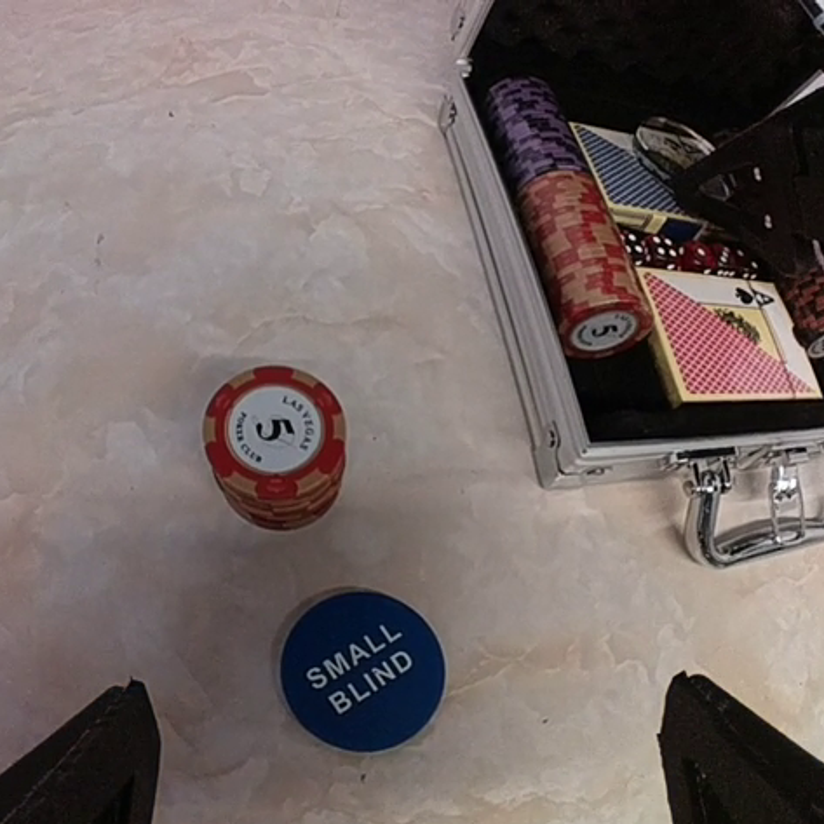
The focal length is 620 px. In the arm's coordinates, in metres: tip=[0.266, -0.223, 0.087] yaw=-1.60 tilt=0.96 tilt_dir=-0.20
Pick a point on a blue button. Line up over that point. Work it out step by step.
Blue button: pixel (359, 654)
Where the gripper would land: (342, 720)
Gap right in the picture ≈ 0.005 m
Gap up in the picture ≈ 0.020 m
Picture right, in the arm's axes = (cos(yaw), sin(yaw)) = (cos(-1.60), sin(-1.60)) = (-0.029, -1.000)
Picture up, in the arm's axes = (-sin(yaw), cos(yaw)) = (1.000, -0.029)
Move = gap right × picture right + gap up × picture up = 0.005 × (-0.029, -1.000) + 0.020 × (1.000, -0.029) = (0.020, -0.006) m
New position = tip + move = (0.266, -0.223) + (0.020, -0.006) = (0.286, -0.229) m
Distance to move = √(0.020² + (-0.006)²) = 0.021 m
Lined up before moving (within 0.02 m)? 0.021 ≥ 0.02, so no
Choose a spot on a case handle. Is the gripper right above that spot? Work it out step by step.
Case handle: pixel (790, 530)
Where the gripper would land: (342, 720)
Gap right in the picture ≈ 0.176 m
Gap up in the picture ≈ 0.057 m
Picture right, in the arm's axes = (cos(yaw), sin(yaw)) = (cos(-1.60), sin(-1.60)) = (-0.029, -1.000)
Picture up, in the arm's axes = (-sin(yaw), cos(yaw)) = (1.000, -0.029)
Move = gap right × picture right + gap up × picture up = 0.176 × (-0.029, -1.000) + 0.057 × (1.000, -0.029) = (0.052, -0.178) m
New position = tip + move = (0.266, -0.223) + (0.052, -0.178) = (0.318, -0.401) m
Distance to move = √(0.052² + (-0.178)²) = 0.185 m
Lined up (within 0.02 m)? 0.185 ≥ 0.02, so no
